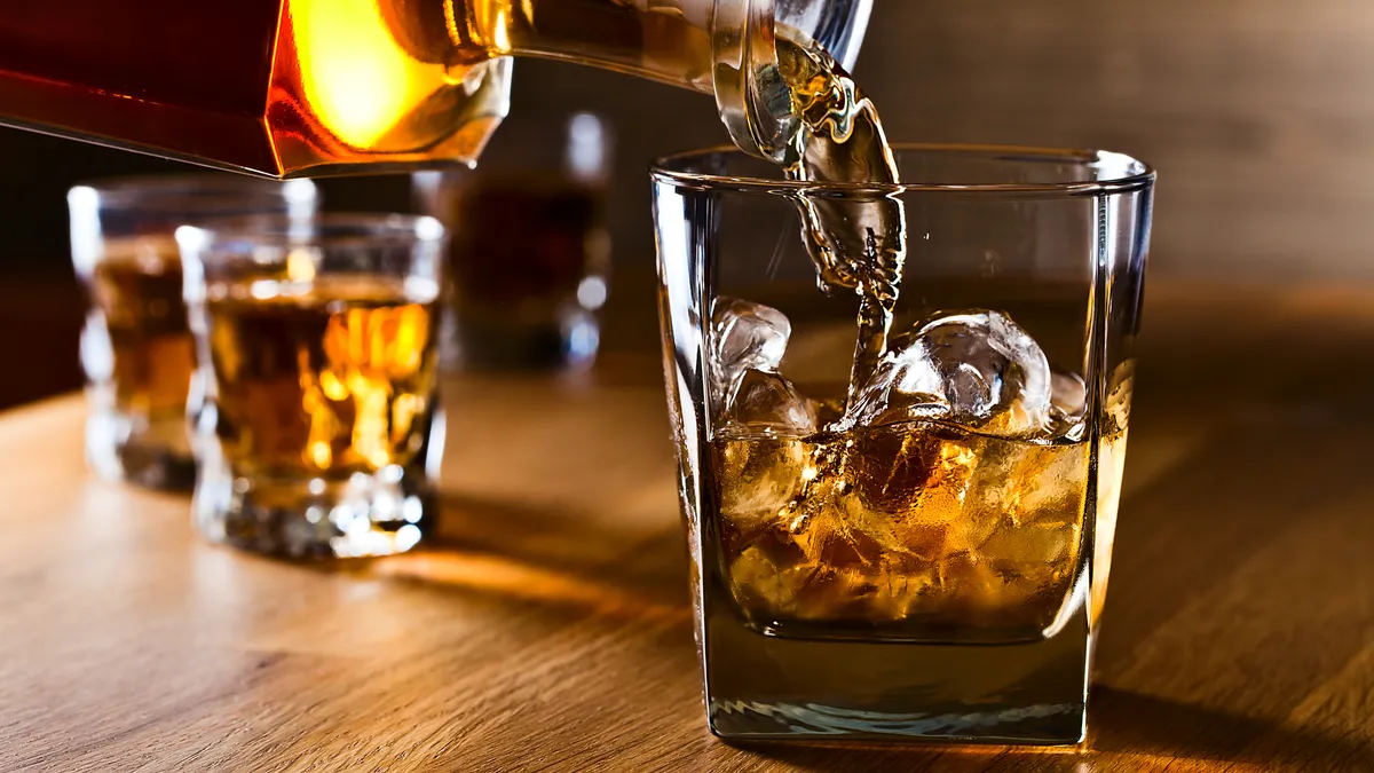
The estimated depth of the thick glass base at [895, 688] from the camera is 0.411 m.
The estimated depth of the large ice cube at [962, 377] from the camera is 0.404 m.
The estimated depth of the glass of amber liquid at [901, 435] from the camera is 0.401 m.
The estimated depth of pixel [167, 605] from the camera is 0.488 m.
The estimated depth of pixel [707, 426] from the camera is 0.406 m.
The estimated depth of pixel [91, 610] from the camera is 0.484 m.
